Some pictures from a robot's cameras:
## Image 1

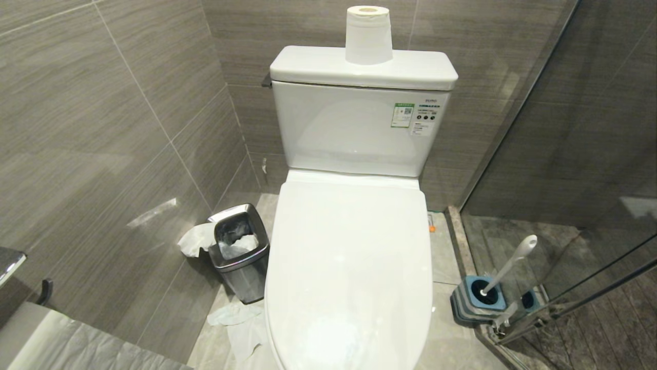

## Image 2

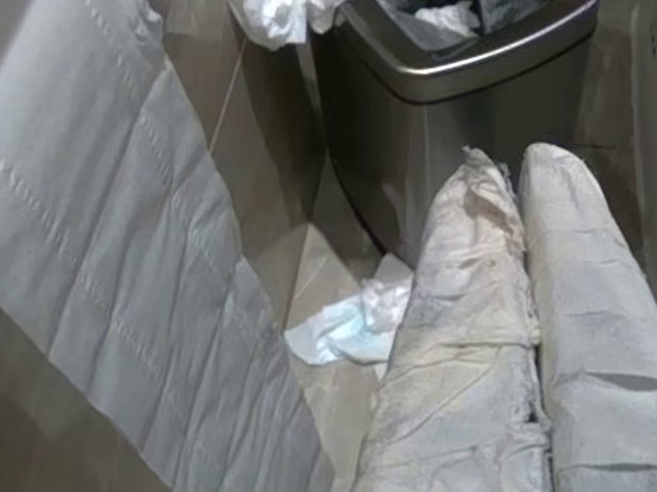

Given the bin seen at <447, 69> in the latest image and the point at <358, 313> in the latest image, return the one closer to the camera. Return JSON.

{"answer": "bin seen at <447, 69> in the latest image"}

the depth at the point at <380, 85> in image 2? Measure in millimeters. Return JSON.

{"answer_mm": 615}

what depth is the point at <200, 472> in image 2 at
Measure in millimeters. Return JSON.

{"answer_mm": 336}

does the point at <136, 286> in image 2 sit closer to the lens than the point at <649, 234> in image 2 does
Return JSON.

{"answer": true}

